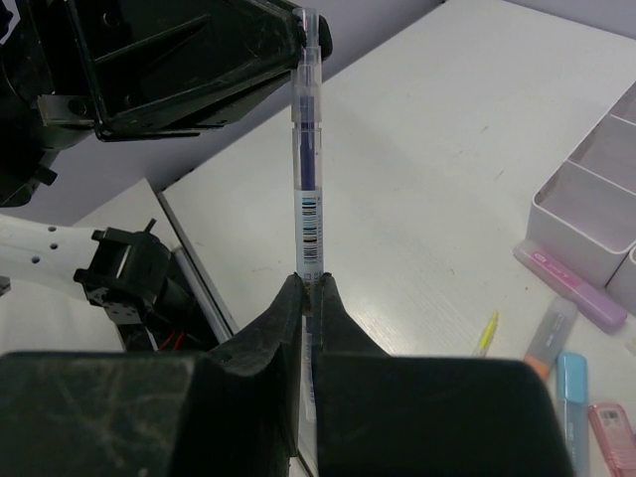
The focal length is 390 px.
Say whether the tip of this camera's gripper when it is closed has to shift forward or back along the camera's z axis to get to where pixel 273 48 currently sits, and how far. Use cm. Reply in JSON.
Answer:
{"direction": "back", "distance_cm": 3.1}

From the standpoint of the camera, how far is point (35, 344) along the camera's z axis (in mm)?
548

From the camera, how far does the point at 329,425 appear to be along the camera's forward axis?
0.030 m

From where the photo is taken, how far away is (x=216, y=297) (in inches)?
20.20

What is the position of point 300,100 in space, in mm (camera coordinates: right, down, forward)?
(-8, -43, 124)

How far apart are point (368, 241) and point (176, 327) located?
0.261 m

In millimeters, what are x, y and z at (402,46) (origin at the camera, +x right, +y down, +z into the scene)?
(139, -346, 709)

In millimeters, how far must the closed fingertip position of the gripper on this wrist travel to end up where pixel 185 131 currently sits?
92

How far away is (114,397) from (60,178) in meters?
0.714

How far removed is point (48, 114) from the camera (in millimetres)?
140

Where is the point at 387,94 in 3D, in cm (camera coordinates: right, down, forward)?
(10.0, -23.3, 64.5)

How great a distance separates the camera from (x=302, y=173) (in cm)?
13.1

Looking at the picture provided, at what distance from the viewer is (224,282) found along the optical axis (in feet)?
1.719

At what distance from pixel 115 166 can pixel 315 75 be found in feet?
2.074

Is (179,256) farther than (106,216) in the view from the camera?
No

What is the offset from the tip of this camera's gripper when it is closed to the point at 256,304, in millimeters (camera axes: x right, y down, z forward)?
(-82, 67, 341)

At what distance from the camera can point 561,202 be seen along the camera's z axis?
407mm

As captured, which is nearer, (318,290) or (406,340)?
(318,290)

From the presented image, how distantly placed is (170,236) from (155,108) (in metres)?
0.487

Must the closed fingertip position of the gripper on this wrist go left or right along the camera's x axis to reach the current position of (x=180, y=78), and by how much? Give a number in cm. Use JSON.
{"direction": "left", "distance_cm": 4.7}

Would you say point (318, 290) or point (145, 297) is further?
point (145, 297)

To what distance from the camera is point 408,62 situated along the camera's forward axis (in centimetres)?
67.7

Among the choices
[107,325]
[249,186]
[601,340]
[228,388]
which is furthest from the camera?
[249,186]

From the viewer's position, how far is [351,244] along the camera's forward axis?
50.1 cm

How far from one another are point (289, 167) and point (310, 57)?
1.630 feet

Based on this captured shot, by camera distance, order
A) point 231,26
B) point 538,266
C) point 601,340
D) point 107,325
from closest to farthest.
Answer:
point 231,26 → point 601,340 → point 538,266 → point 107,325
